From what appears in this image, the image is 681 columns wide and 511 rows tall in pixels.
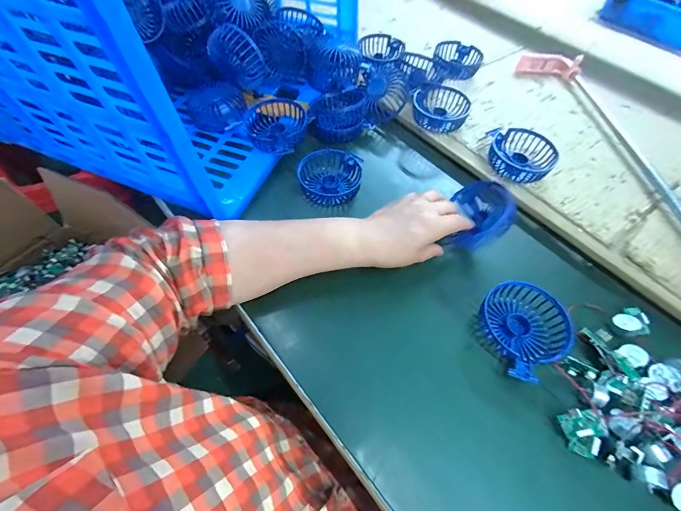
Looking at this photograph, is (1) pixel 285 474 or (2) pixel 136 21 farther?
(2) pixel 136 21

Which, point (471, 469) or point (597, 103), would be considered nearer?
point (471, 469)

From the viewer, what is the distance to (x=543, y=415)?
32.4 cm

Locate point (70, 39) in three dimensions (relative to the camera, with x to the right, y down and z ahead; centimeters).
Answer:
(-22.1, -17.7, 26.5)

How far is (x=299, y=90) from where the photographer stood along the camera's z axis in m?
0.540

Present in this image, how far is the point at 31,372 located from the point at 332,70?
1.744ft

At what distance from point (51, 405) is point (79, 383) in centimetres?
1.6

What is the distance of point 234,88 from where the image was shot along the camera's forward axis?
0.499m

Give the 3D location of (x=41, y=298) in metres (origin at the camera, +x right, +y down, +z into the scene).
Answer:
(-0.208, 0.030, 0.226)

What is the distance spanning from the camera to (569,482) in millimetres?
297

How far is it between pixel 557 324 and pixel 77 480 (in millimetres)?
419

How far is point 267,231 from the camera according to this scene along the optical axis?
351 mm

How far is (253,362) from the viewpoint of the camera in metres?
0.925

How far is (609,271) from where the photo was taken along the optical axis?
40.8 centimetres

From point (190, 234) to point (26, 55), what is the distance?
0.739ft

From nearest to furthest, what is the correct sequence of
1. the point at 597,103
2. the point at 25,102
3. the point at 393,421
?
1. the point at 393,421
2. the point at 25,102
3. the point at 597,103

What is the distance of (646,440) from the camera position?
1.002 ft

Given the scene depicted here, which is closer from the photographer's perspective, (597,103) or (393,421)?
(393,421)

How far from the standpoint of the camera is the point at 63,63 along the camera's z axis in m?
0.301

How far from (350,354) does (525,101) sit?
1.797ft

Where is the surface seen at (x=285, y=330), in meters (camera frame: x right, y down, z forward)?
(-0.062, 0.084, 0.360)

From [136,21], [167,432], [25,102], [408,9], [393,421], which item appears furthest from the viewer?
[408,9]

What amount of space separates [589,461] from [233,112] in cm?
60.3
